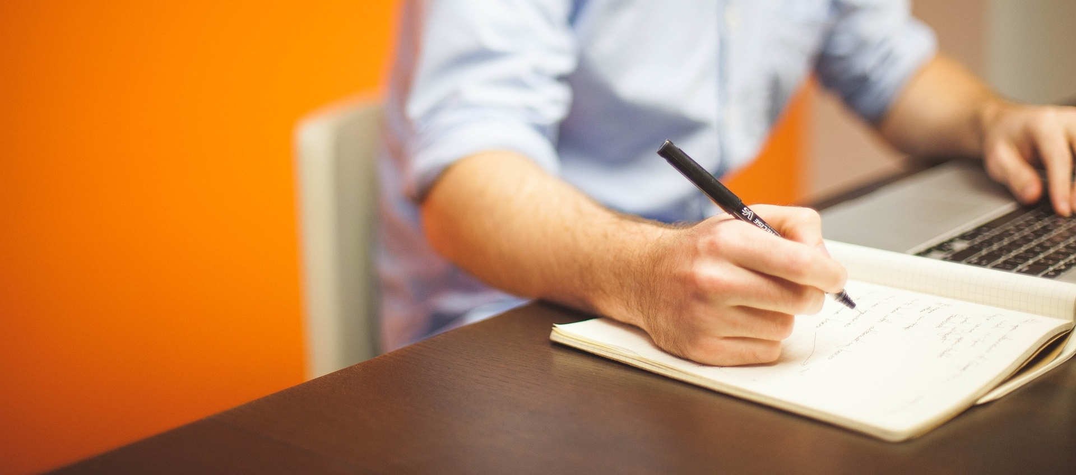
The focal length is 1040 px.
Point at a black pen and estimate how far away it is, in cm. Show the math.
Location: (724, 198)
Edge pixels: (662, 144), (853, 305)
Span in the image = sqrt((853 - 662)^2 + (305 - 144)^2) = 250 px
True span ≈ 12.5 cm
Depth = focal length * true span / span in the image = 1040 * 12.5 / 250 = 52.0 cm
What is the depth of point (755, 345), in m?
0.506
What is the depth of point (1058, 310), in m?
0.545
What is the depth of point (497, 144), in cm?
71.6
